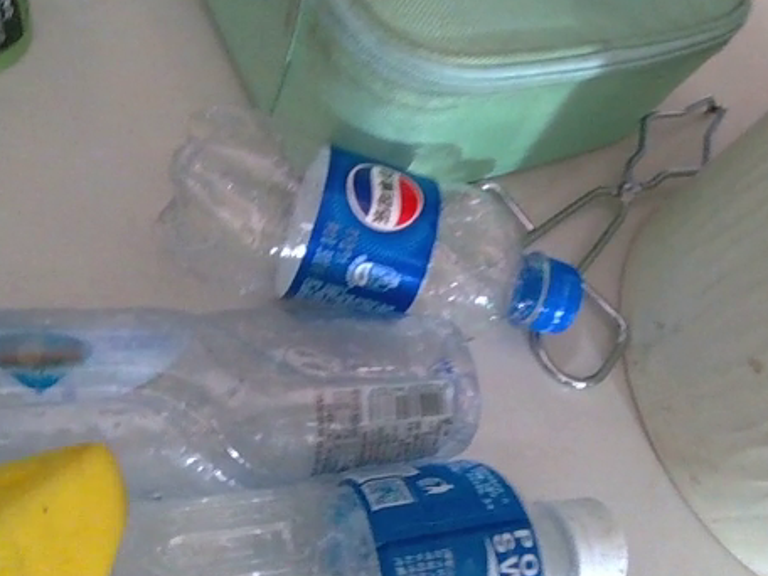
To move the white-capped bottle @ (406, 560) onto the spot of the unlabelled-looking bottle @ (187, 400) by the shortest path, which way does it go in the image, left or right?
Left.

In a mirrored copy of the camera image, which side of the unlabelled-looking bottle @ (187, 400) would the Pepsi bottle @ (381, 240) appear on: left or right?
Left.

